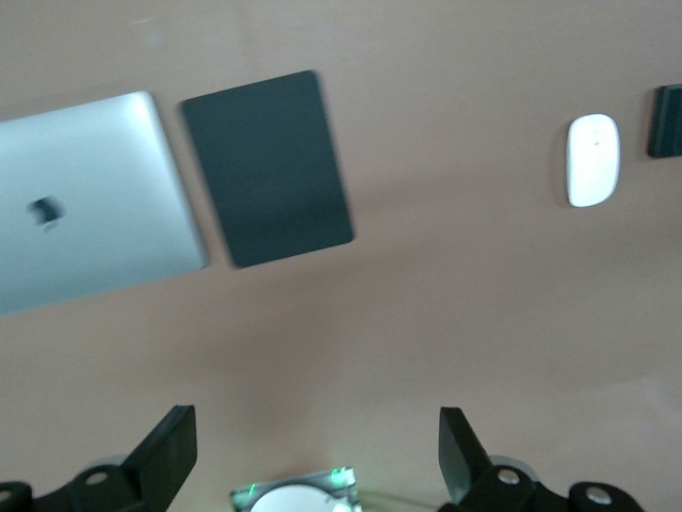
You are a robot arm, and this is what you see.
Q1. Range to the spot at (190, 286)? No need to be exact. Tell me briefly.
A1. The spot at (190, 286) appears at a camera distance of 529mm.

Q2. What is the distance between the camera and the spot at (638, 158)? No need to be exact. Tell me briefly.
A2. Relative to the camera, the spot at (638, 158) sits at a depth of 525mm.

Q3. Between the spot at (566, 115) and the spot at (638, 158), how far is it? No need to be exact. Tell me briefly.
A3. The distance separating the spot at (638, 158) and the spot at (566, 115) is roughly 120mm.

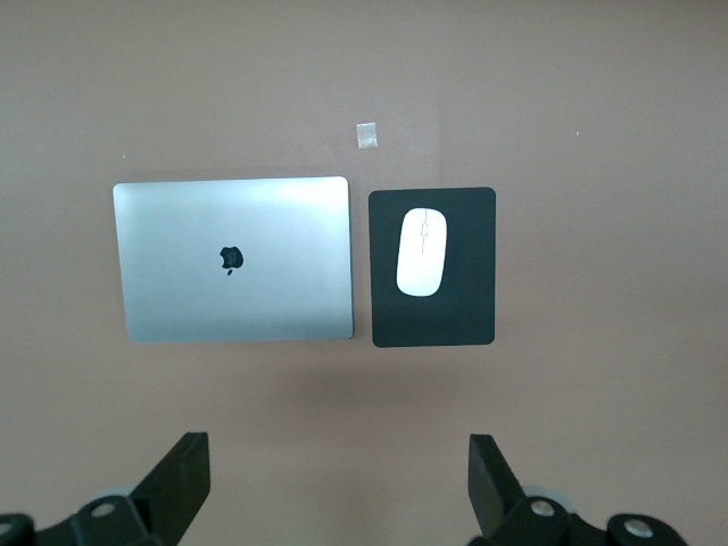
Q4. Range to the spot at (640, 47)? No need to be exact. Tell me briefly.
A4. The spot at (640, 47) appears at a camera distance of 534mm.

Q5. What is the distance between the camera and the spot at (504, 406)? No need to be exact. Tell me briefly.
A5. Relative to the camera, the spot at (504, 406) sits at a depth of 601mm.

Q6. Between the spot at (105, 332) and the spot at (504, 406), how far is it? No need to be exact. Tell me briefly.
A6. The distance separating the spot at (504, 406) and the spot at (105, 332) is roughly 554mm.

